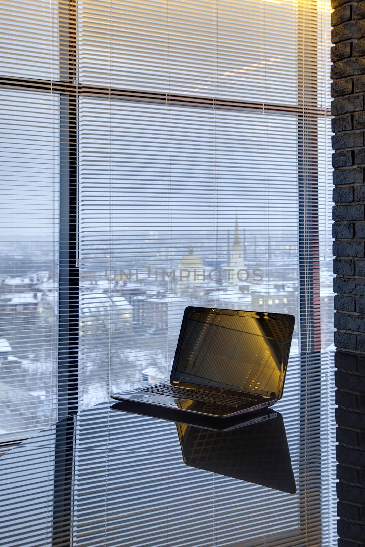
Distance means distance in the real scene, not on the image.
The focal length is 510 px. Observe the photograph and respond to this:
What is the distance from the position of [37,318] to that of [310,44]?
2.27m

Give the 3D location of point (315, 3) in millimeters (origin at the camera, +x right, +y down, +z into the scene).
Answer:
(805, -1634, 3064)

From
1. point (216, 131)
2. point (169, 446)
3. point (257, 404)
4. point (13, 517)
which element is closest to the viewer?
point (13, 517)

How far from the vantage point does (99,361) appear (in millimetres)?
2600

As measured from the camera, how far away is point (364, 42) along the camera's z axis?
217 centimetres

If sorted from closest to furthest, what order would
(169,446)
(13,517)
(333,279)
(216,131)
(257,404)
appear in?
1. (13,517)
2. (169,446)
3. (257,404)
4. (333,279)
5. (216,131)

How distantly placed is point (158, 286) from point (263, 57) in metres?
1.48

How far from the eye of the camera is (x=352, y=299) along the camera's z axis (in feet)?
7.22

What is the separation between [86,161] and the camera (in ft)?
8.33

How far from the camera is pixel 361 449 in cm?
99

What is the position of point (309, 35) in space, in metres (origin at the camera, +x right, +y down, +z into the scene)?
(0.77, -1.45, 3.07)

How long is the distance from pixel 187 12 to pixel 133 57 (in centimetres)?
41

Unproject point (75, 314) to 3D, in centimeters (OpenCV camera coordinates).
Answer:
(-54, 21, 257)

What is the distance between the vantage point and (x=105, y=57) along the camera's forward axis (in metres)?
2.60

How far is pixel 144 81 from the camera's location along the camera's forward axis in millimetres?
2676

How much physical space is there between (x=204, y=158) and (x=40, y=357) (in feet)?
4.55

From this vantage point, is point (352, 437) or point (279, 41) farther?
point (279, 41)

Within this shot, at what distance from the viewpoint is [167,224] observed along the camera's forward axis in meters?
2.75

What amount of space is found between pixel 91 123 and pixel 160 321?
3.59 ft

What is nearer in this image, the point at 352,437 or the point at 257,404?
the point at 352,437

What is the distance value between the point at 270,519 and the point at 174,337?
2.03 m

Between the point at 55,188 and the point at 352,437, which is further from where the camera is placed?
the point at 55,188

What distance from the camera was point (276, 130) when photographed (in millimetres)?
3025
